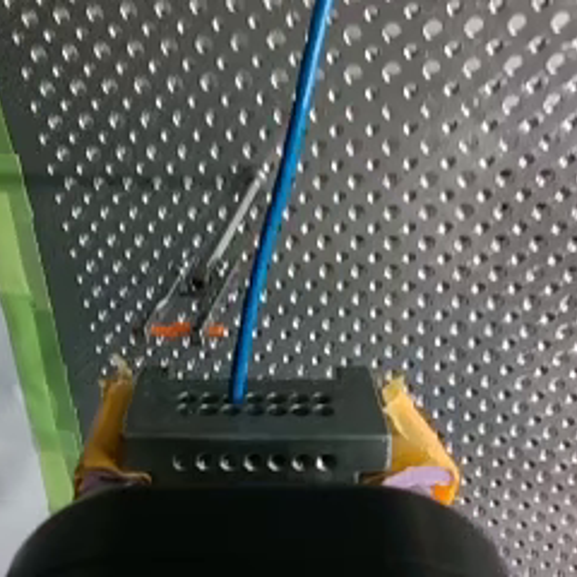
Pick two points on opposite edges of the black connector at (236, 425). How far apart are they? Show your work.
True size ≈ 4.0 cm
Opposite edges: (125, 427), (385, 424)
Apparent size = √((385 − 125)² + (427 − 424)²) = 260 px
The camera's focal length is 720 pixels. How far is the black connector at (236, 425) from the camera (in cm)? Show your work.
Distance = focal length × true size ÷ apparent size = 720 × 4.0 ÷ 260 = 11.1 cm
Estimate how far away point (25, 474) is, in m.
0.63
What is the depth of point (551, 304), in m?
0.43
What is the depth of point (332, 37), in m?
0.38
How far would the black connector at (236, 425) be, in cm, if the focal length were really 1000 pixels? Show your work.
Distance = focal length × true size ÷ apparent size = 1000 × 4.0 ÷ 260 = 15.4 cm
